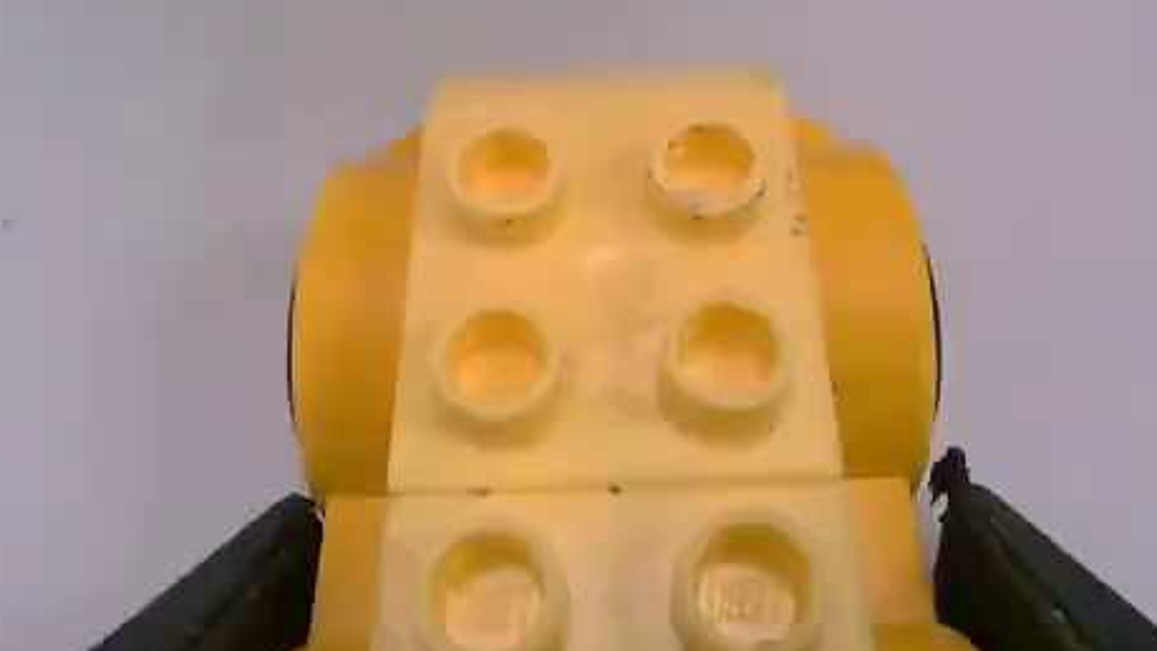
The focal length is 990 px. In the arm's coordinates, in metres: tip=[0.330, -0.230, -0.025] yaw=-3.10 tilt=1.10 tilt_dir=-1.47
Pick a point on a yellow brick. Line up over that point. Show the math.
Yellow brick: at (616, 304)
Where the gripper would land: (634, 546)
Error right in the picture ≈ 0.003 m
Error up in the picture ≈ 0.006 m
Picture right, in the arm's axes = (cos(yaw), sin(yaw)) = (cos(-3.10), sin(-3.10)) = (-0.999, -0.042)
Picture up, in the arm's axes = (-sin(yaw), cos(yaw)) = (0.042, -0.999)
Move = error right × picture right + error up × picture up = 0.003 × (-0.999, -0.042) + 0.006 × (0.042, -0.999) = (-0.003, -0.006) m
New position = tip + move = (0.330, -0.230) + (-0.003, -0.006) = (0.327, -0.236) m
Distance to move = √((-0.003)² + (-0.006)²) = 0.007 m
Lined up to begin with (within 0.02 m)? 0.007 < 0.02, so yes
